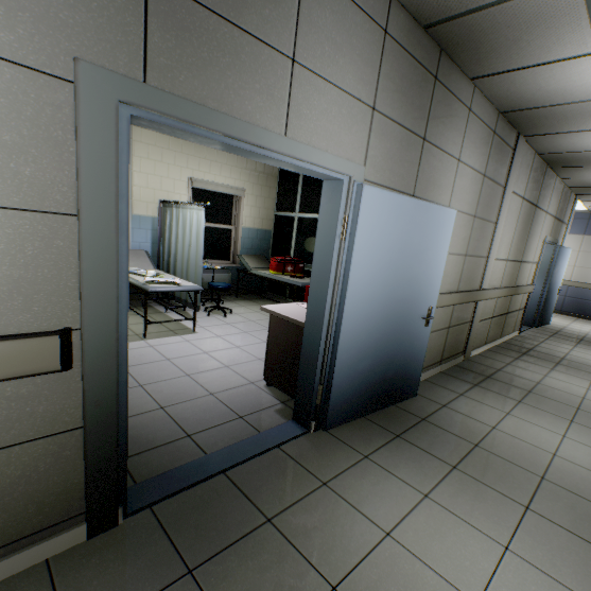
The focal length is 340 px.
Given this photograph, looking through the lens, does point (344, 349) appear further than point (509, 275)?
No

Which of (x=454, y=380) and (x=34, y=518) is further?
(x=454, y=380)

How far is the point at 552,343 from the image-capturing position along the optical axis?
719 cm

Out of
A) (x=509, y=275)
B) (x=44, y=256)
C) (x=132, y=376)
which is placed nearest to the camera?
(x=44, y=256)

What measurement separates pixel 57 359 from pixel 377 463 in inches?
89.0

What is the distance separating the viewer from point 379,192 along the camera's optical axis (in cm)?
263

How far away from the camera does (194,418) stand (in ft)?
9.44

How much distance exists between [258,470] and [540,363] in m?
5.50

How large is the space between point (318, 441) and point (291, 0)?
2.93 metres

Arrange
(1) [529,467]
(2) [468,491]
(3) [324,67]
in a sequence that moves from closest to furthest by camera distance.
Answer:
(3) [324,67]
(2) [468,491]
(1) [529,467]

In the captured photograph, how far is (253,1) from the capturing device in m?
1.75

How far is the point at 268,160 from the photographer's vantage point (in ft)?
6.95

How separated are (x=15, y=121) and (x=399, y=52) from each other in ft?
8.33

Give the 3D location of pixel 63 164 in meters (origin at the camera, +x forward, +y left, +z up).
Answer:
(1.35, 0.91, 0.51)

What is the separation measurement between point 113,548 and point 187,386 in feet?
5.89

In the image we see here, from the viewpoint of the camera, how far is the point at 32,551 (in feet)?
4.99

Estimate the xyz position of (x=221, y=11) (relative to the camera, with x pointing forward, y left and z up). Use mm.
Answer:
(1651, 347, 1323)

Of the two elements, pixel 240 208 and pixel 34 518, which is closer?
pixel 34 518

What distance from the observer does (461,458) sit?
109 inches

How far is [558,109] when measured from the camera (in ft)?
12.6

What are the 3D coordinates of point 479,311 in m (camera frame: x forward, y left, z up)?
(5.28, -2.85, -0.26)

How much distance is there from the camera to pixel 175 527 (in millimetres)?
1819

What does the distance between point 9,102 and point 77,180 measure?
11.8 inches
